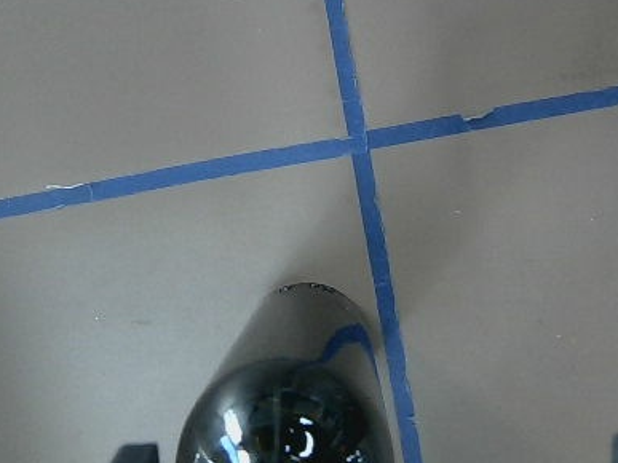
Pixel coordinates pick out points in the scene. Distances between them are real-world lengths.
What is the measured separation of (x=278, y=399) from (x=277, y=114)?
0.184 metres

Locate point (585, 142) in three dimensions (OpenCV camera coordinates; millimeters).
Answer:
(142, -46, 374)

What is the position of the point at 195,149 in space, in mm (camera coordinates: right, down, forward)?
(-59, -43, 386)

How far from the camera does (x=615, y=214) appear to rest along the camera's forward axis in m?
0.379

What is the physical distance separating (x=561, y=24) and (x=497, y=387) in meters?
0.192

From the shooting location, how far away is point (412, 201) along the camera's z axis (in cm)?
38.4

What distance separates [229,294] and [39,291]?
10.2 centimetres

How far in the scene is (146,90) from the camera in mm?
383

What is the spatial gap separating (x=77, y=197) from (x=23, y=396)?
0.114 m

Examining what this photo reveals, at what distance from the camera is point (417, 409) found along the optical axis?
1.312ft

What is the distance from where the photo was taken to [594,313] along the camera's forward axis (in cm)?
38.7

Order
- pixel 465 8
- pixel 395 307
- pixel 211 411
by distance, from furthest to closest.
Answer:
pixel 395 307, pixel 465 8, pixel 211 411

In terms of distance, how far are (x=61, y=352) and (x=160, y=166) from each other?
114 mm

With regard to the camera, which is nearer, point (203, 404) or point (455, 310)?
point (203, 404)

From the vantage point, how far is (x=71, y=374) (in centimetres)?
40.8

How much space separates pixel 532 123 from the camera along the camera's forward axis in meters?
0.374

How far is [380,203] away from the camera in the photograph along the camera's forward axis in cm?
38.5

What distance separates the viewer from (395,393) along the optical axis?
39.8 centimetres

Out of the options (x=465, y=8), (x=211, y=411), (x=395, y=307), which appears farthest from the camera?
(x=395, y=307)

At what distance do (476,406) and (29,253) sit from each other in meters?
0.251

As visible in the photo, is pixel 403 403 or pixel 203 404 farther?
pixel 403 403

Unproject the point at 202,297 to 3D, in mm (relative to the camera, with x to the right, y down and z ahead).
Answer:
(-57, 35, 398)

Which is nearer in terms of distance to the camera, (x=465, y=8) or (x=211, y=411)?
(x=211, y=411)
